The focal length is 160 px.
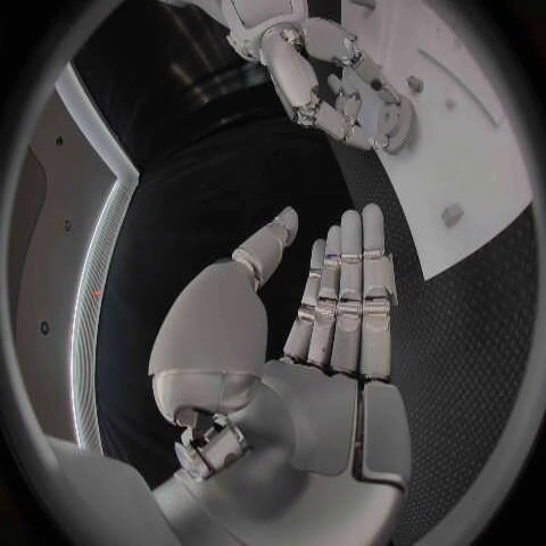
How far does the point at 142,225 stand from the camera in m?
0.967

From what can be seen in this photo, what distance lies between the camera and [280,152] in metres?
0.876

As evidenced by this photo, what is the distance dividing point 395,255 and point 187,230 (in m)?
0.983

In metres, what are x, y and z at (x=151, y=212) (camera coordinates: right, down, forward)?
(-1.017, -0.401, 0.993)

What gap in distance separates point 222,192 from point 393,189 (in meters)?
0.899

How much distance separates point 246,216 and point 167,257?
0.525m

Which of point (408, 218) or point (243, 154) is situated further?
point (243, 154)

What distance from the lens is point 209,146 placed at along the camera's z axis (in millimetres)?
1106

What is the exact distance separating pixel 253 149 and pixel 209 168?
1.118ft

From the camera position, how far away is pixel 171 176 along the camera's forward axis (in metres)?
1.095

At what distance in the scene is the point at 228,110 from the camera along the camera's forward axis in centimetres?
102.0

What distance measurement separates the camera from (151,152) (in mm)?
1125

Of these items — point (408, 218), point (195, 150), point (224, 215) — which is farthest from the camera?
point (195, 150)

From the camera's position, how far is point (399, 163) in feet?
0.523

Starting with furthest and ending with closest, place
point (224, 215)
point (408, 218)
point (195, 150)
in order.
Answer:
point (195, 150), point (224, 215), point (408, 218)

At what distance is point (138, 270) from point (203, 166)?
782 millimetres

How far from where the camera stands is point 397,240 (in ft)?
0.677

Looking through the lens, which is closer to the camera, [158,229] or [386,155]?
[386,155]

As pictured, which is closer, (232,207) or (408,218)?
(408,218)

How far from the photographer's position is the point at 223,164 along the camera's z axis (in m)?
0.970

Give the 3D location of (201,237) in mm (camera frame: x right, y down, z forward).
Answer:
(-409, -160, 794)

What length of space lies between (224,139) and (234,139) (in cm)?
11.8

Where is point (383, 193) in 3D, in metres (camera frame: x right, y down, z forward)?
(0.195, -0.114, 0.224)
